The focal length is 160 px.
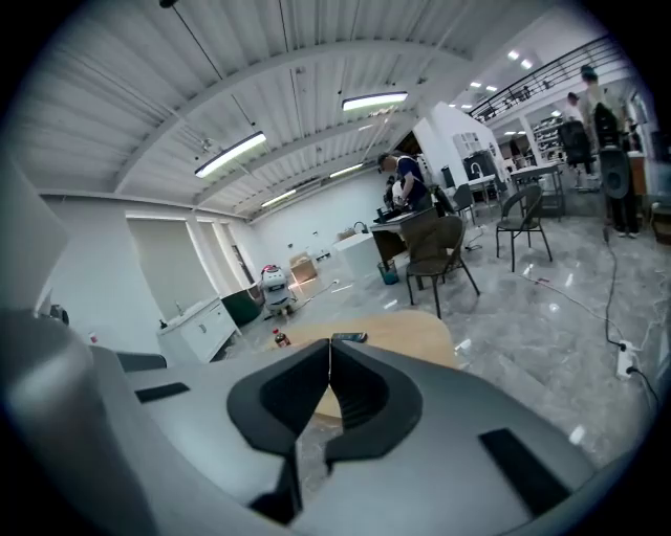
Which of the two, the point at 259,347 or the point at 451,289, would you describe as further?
the point at 259,347

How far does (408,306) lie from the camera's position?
4.661 feet

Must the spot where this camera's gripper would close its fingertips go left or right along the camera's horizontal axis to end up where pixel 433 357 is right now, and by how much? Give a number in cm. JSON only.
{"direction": "right", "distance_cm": 33.0}

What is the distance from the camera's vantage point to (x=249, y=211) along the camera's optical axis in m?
4.812

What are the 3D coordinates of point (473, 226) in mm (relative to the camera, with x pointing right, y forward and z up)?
(2659, 2377, 717)

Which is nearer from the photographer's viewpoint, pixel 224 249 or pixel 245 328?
pixel 245 328

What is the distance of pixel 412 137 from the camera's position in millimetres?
3928

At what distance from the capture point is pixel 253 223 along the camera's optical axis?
16.314 feet

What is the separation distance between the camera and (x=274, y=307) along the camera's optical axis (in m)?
2.251

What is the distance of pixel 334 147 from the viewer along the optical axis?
12.083ft

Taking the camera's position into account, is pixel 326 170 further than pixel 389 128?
Yes

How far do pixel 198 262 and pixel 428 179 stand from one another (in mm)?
4275

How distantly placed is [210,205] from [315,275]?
10.937 ft

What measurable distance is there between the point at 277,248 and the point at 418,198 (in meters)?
4.459

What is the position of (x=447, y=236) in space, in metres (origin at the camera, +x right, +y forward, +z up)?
(0.943, 1.132, 0.235)

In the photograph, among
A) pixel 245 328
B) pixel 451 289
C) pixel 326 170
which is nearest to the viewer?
pixel 451 289

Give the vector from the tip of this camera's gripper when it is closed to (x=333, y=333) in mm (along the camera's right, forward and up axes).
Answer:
(13, 674, -305)

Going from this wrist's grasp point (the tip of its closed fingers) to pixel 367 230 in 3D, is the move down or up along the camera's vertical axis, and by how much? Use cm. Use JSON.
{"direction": "up", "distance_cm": 75.1}

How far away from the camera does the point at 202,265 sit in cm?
286.5

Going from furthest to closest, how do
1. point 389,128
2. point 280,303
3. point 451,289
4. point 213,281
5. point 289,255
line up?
point 289,255 → point 389,128 → point 213,281 → point 280,303 → point 451,289

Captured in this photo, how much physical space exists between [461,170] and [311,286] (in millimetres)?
4355

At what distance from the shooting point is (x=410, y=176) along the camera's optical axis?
5.362 ft

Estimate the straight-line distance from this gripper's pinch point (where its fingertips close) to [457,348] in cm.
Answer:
113.3

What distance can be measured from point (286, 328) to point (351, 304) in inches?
37.38

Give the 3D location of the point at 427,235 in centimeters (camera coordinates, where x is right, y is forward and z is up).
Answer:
(86.8, 131.9, 27.1)

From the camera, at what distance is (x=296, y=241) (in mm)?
5097

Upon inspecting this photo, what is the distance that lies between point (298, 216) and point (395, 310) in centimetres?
444.7
